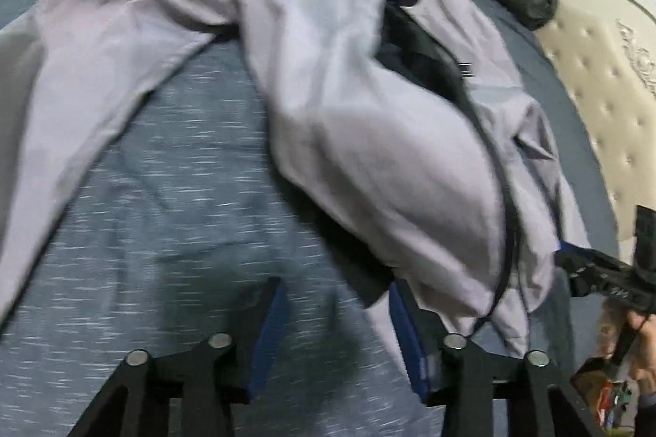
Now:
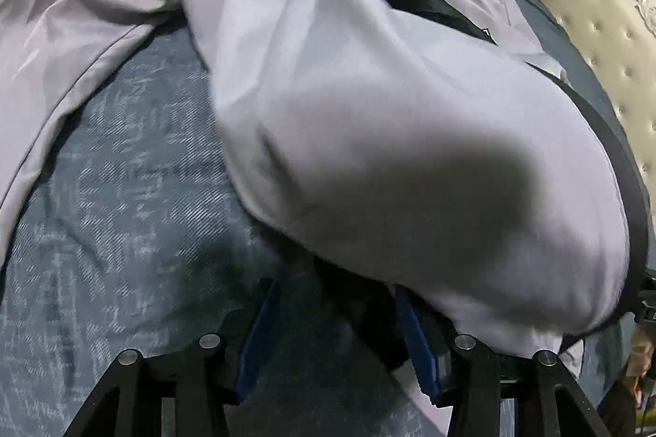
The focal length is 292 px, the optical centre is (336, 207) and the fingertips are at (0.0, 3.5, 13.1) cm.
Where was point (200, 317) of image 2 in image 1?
[238, 249]
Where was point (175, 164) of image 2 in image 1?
[229, 143]
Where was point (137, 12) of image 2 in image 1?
[204, 23]
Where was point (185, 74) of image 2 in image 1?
[236, 79]
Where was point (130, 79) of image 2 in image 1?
[194, 74]
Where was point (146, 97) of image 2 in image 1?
[208, 91]
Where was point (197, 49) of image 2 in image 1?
[246, 61]
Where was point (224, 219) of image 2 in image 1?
[263, 184]
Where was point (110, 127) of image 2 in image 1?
[179, 108]
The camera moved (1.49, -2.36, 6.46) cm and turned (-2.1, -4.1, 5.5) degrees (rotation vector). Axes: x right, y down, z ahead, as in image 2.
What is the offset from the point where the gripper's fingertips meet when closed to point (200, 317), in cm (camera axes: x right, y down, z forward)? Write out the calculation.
Same point in image 1: (238, 249)
Lens distortion: too large to triangulate
Depth by eye ≈ 11.1 cm
Right of the camera ≈ -6.0 cm
Down from the camera ≈ 4.8 cm
From the fingertips = (right, down, depth) - fingertips = (-6.0, 4.8, 11.1) - (0.0, 3.5, 13.1) = (-6.0, 1.3, -2.0) cm
Between the fingers? no
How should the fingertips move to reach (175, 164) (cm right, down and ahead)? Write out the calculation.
Same point in image 1: (229, 143)
Lens distortion: too large to triangulate
Depth by eye ≈ 12.9 cm
Right of the camera ≈ -8.1 cm
Down from the camera ≈ -2.1 cm
From the fingertips = (right, down, depth) - fingertips = (-8.1, -2.1, 12.9) - (0.0, 3.5, 13.1) = (-8.1, -5.6, -0.2) cm
Between the fingers? no
